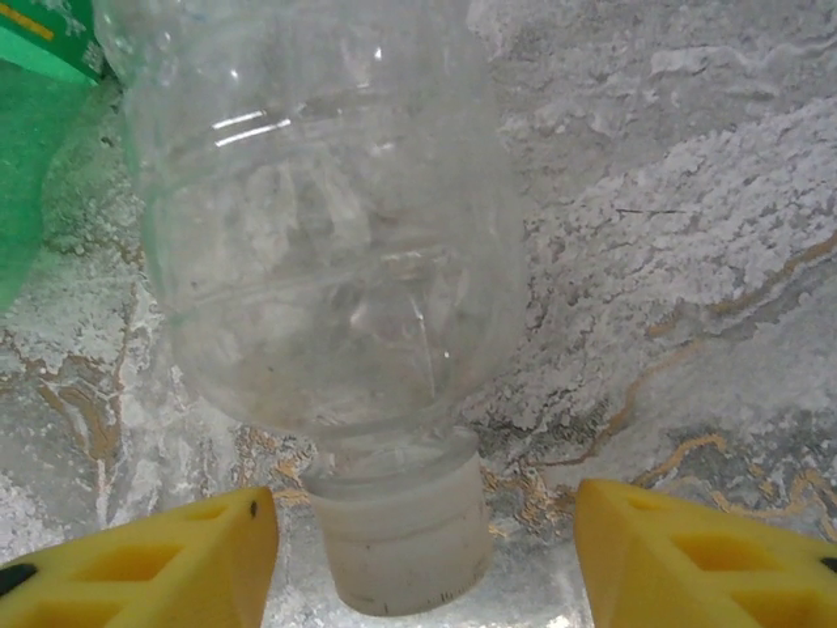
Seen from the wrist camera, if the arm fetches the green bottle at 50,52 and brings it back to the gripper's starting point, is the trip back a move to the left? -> no
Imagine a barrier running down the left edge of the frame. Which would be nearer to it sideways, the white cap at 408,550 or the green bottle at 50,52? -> the green bottle
